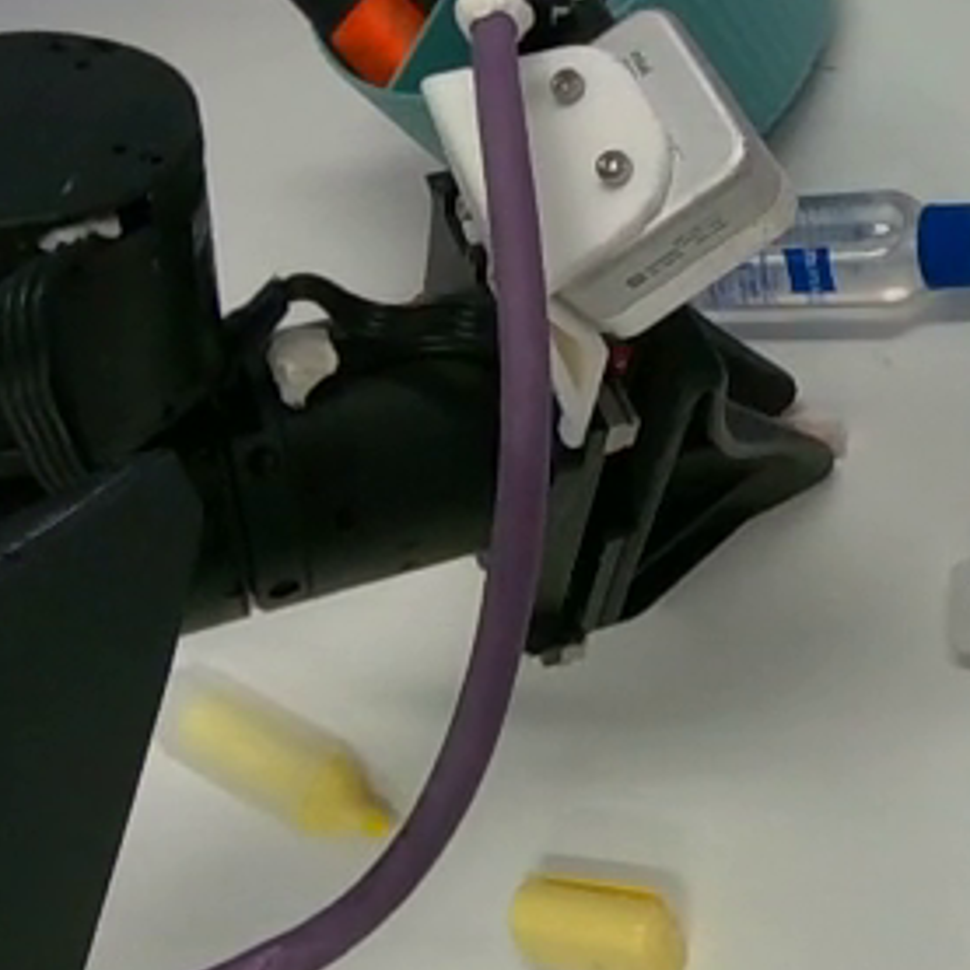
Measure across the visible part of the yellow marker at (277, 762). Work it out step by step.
True size ≈ 2.7 cm
Endpoints: (254, 805), (301, 719)
Apparent size = √((301 - 254)² + (805 - 719)²) = 98 px
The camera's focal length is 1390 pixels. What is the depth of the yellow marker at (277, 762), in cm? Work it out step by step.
Distance = focal length × true size / apparent size = 1390 × 2.7 / 98 = 38.3 cm
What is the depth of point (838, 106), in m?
0.428
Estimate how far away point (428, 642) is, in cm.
40.9
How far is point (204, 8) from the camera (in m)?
0.628
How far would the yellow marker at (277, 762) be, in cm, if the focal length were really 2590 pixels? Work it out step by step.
Distance = focal length × true size / apparent size = 2590 × 2.7 / 98 = 71.4 cm
